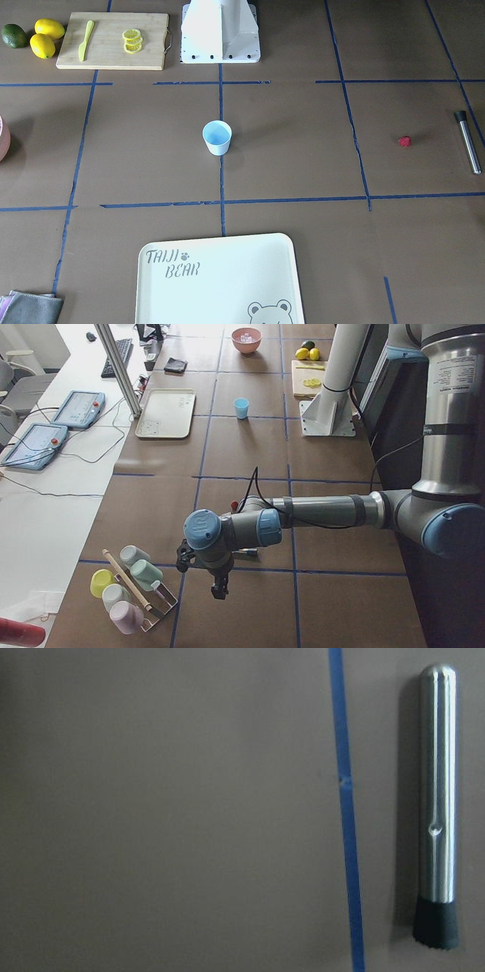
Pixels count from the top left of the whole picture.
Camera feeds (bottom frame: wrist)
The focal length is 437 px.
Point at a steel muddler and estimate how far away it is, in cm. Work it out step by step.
Pixel: (436, 812)
Edge pixels: (435, 665), (435, 947)
Apparent size = 947 - 665 = 282 px
True size ≈ 21.2 cm
Depth = focal length × true size / apparent size = 437 × 21.2 / 282 = 32.9 cm
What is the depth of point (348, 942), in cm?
34.1
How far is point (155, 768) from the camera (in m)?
0.32
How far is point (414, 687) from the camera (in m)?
0.32
